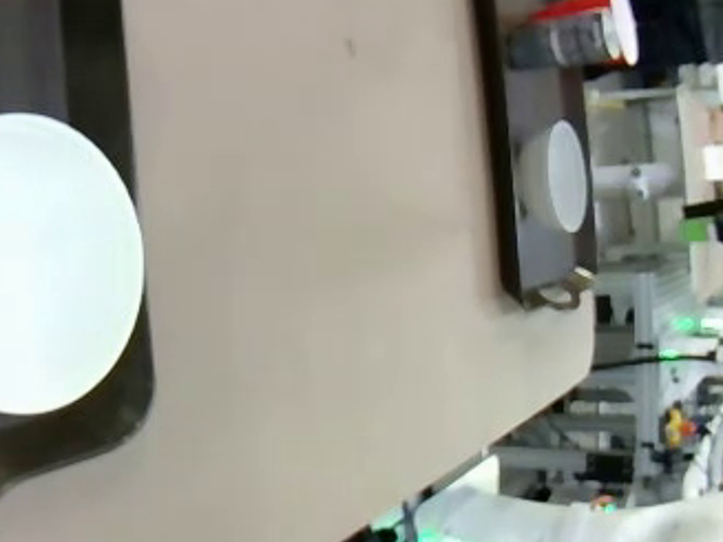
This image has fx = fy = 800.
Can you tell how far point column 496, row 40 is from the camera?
794 millimetres
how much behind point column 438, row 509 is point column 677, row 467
1356 millimetres
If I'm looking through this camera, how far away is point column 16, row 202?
275 millimetres
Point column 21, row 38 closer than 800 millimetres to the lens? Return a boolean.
true
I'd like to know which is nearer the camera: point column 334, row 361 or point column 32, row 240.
point column 32, row 240
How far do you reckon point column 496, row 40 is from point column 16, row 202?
619 millimetres
